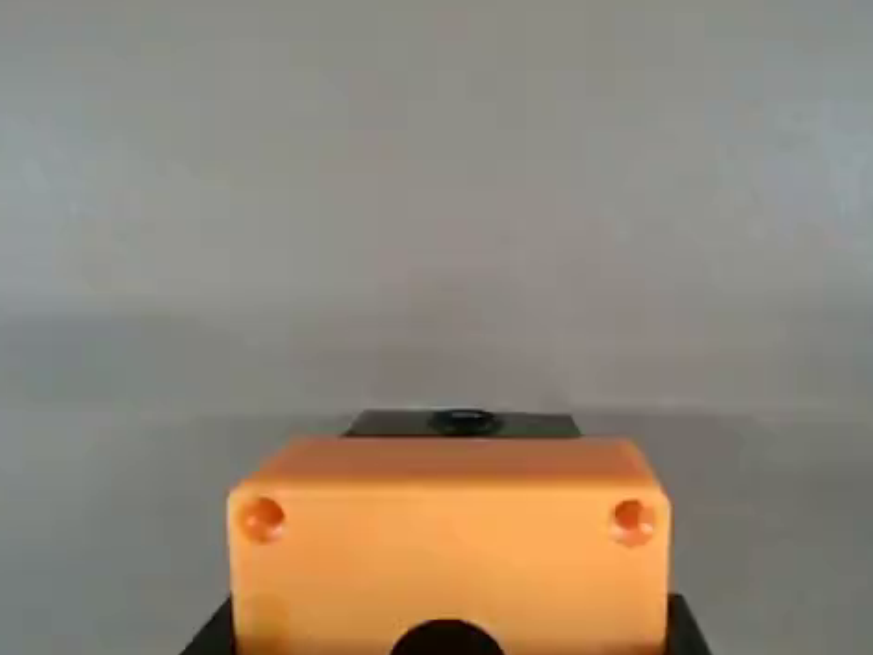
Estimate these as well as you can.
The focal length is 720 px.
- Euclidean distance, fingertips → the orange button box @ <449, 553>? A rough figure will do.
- 4 cm
